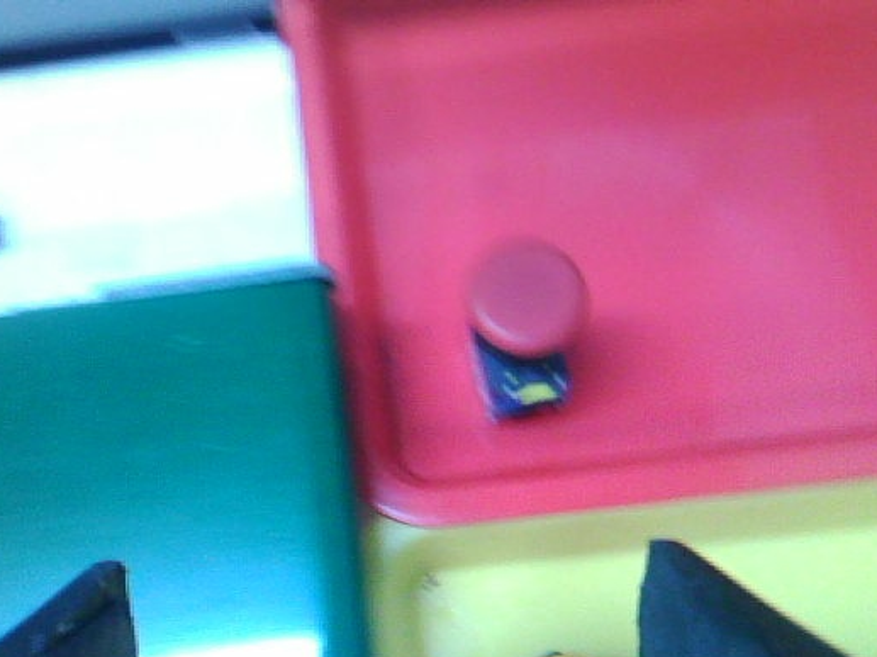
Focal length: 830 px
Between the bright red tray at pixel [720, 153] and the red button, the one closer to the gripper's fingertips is the red button.
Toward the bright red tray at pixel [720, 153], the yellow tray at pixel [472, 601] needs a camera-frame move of 4.5 in to the right, 7.2 in up and 2.0 in forward.
